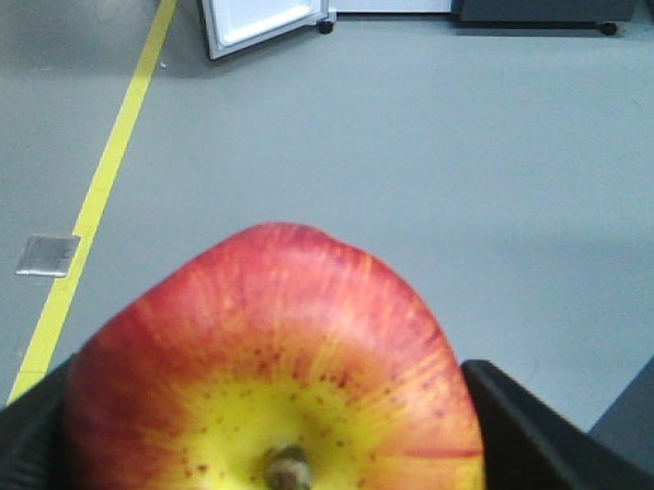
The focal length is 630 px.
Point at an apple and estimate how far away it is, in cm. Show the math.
Location: (269, 417)
Endpoints: (66, 396), (469, 396)
Size in the image = 469 - 66 = 403 px
Actual size ≈ 6.5 cm
Depth = focal length · actual size / size in the image = 630 · 6.5 / 403 = 10.2 cm
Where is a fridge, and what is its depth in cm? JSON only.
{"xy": [253, 1], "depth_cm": 170.4}
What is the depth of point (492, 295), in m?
1.291
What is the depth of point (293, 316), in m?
0.098
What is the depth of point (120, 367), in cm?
9.8
